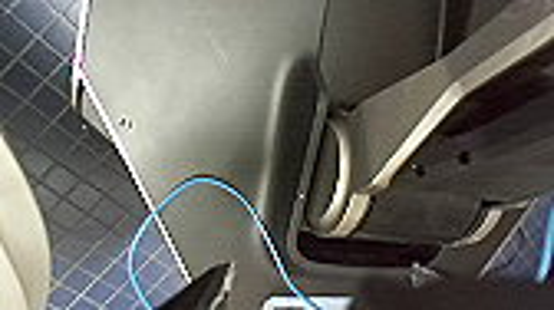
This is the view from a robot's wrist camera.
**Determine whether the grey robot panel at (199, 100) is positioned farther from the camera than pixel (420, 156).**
Yes.

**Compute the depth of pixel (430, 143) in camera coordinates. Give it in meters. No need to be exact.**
~0.20 meters.

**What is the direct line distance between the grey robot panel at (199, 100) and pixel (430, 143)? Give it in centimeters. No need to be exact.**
~21 centimeters.

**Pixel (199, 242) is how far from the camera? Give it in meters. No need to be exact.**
~0.31 meters.

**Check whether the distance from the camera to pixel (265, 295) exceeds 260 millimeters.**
Yes.

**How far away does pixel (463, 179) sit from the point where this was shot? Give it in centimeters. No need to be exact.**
~20 centimeters.

